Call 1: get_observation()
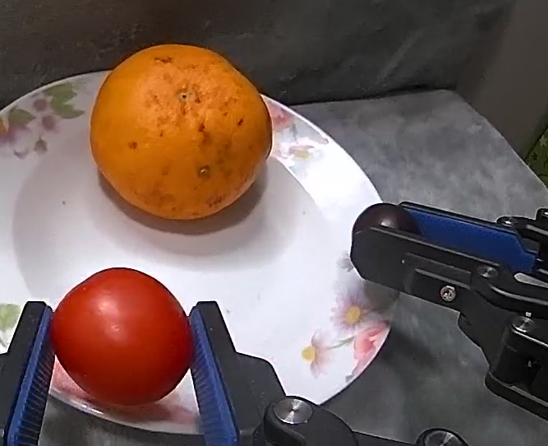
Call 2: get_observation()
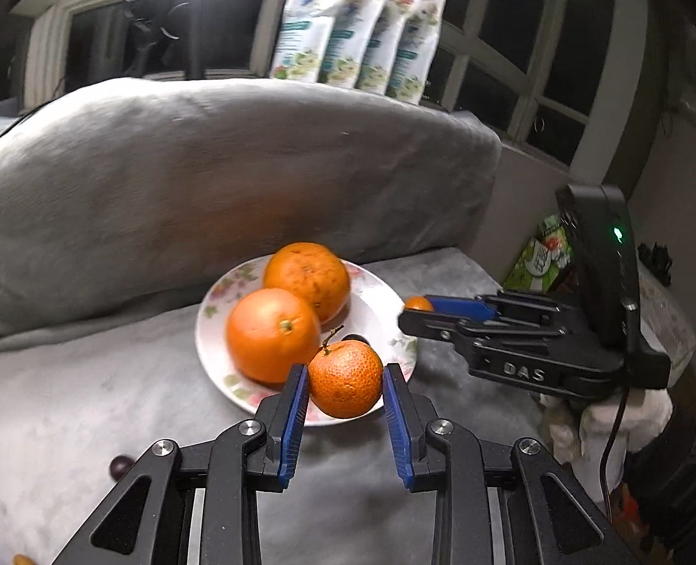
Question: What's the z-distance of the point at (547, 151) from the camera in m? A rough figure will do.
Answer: About 1.42 m.

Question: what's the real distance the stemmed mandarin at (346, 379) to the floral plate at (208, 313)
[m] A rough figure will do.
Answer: About 0.15 m.

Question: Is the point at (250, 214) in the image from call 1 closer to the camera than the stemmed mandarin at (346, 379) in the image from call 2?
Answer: No.

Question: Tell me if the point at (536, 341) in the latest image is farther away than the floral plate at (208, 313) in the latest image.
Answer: No.

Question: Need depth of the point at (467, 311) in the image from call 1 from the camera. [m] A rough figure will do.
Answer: About 0.14 m.

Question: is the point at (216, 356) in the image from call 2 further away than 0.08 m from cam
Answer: Yes.

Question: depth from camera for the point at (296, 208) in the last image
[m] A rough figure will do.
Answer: About 0.25 m.

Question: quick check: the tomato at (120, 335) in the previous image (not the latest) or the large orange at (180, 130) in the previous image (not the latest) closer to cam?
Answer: The tomato.

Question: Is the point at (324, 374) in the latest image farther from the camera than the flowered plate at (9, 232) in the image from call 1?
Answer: No.

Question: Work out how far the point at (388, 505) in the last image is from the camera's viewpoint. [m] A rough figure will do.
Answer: About 0.15 m.

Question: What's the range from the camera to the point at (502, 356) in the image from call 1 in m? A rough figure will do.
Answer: About 0.12 m.

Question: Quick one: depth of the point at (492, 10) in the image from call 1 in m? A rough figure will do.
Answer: About 0.35 m.

